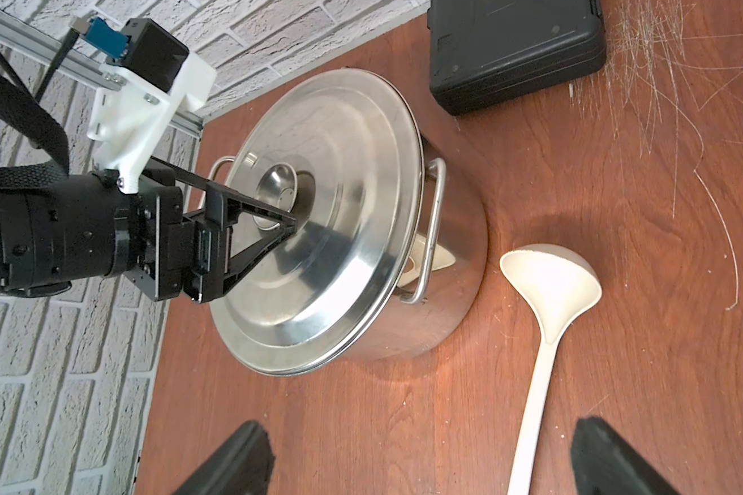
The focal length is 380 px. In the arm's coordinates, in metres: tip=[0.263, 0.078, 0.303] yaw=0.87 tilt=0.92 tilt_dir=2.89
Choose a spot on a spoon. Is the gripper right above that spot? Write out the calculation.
Spoon: at (546, 270)
Where the gripper would land: (591, 390)
Offset right in the image ≈ -0.019 m
Offset up in the image ≈ 0.092 m
Image right, in the arm's axes = (cos(yaw), sin(yaw)) = (cos(0.87), sin(0.87)) = (0.645, 0.764)
Image up, in the arm's axes = (-sin(yaw), cos(yaw)) = (-0.764, 0.645)
Move = offset right × image right + offset up × image up = -0.019 × (0.645, 0.764) + 0.092 × (-0.764, 0.645) = (-0.083, 0.045) m
Goal = tip + move = (0.263, 0.078) + (-0.083, 0.045) = (0.180, 0.123) m
Length of the move = √((-0.083)² + 0.045²) = 0.094 m
Lined up (within 0.02 m)? 0.094 ≥ 0.02, so no
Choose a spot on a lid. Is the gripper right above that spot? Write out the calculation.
Lid: at (338, 129)
Where the gripper would land: (591, 390)
Offset right in the image ≈ -0.158 m
Offset up in the image ≈ 0.200 m
Image right, in the arm's axes = (cos(yaw), sin(yaw)) = (cos(0.87), sin(0.87)) = (0.645, 0.764)
Image up, in the arm's axes = (-sin(yaw), cos(yaw)) = (-0.764, 0.645)
Move = offset right × image right + offset up × image up = -0.158 × (0.645, 0.764) + 0.200 × (-0.764, 0.645) = (-0.255, 0.008) m
Goal = tip + move = (0.263, 0.078) + (-0.255, 0.008) = (0.008, 0.086) m
Length of the move = √((-0.255)² + 0.008²) = 0.255 m
Lined up (within 0.02 m)? 0.255 ≥ 0.02, so no
